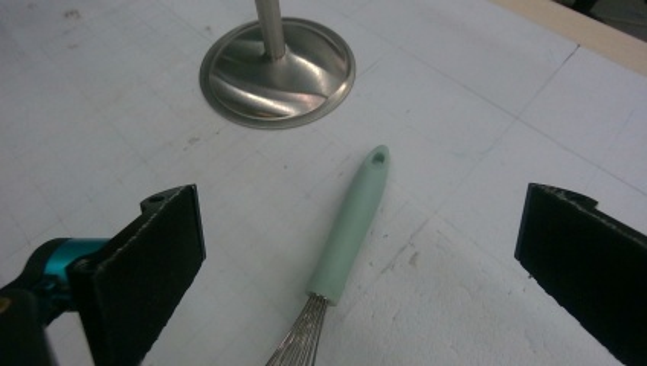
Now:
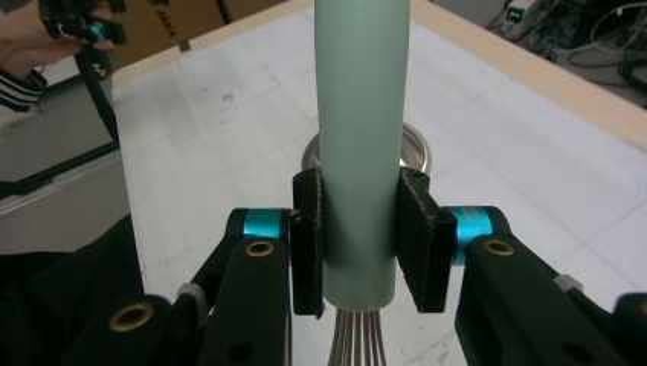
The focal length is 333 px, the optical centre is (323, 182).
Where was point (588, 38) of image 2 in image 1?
out of view
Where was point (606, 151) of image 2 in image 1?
[517, 30]
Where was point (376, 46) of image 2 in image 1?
moved
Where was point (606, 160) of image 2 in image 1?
[519, 39]
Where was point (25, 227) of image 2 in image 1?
out of view
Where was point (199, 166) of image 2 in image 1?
[49, 108]
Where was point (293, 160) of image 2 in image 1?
[188, 81]
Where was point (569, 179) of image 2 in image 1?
[492, 60]
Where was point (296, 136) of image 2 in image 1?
[185, 52]
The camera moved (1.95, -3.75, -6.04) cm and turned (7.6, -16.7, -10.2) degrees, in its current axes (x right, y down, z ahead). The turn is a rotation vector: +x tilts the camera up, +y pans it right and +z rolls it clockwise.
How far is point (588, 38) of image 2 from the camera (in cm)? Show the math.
In image 1: out of view, so can't triangulate
Estimated depth ≈ 137.6 cm
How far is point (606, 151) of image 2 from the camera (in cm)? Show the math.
In image 1: (517, 30)
Lens distortion: small
Without the rotation = (517, 30) rotated by (-7.6, 16.7, 10.2) degrees = (691, 101)
Parallax in x = 691 − 606 = 85 px
Pixels from centre = 691 − 323 = 368 px
Depth = (focal length × move right − pixels from centre × move ahead) / parallax = (333 × 1.95 − 368 × (-6.04)) / 85 = (649.35 − (-2222.72)) / 85 = 2872.07 / 85 = 33.8 cm
